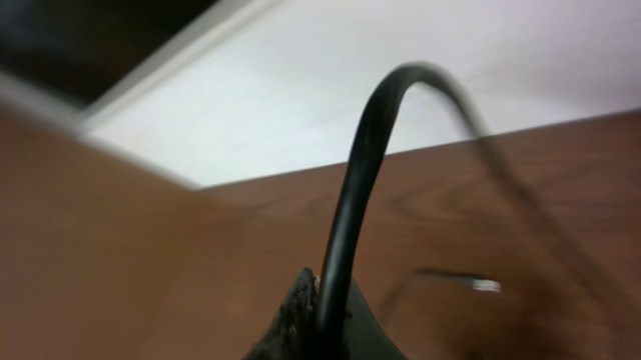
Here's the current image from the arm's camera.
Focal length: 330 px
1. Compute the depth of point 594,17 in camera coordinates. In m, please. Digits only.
0.316
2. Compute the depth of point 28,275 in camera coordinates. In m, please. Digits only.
0.740
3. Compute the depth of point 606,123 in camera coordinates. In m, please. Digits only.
0.421
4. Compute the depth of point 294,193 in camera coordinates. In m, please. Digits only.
0.738
